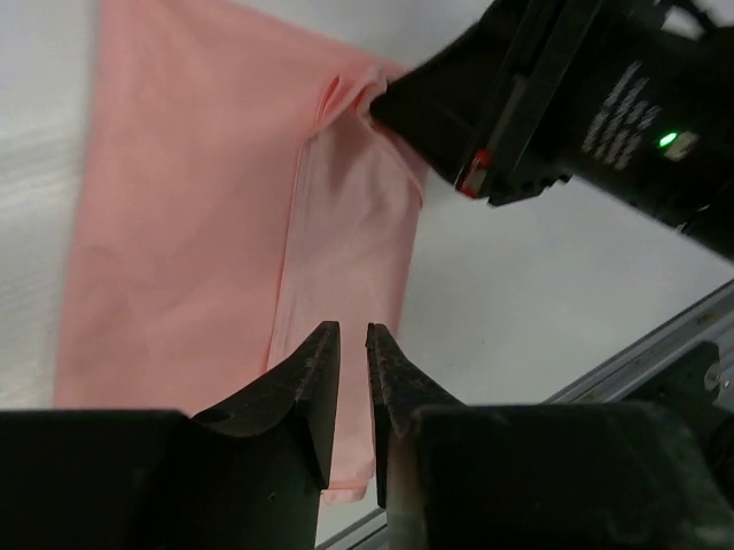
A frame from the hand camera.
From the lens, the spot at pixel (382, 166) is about 26.2 cm away.
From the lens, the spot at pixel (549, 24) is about 15.7 cm away.
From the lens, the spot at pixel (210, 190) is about 22.4 cm away.
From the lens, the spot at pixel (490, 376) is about 33.2 cm away.
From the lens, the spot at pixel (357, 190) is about 25.7 cm away.
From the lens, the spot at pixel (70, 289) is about 20.5 cm away.
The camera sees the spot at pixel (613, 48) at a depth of 15.2 cm.
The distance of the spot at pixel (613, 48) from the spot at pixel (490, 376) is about 23.5 cm.
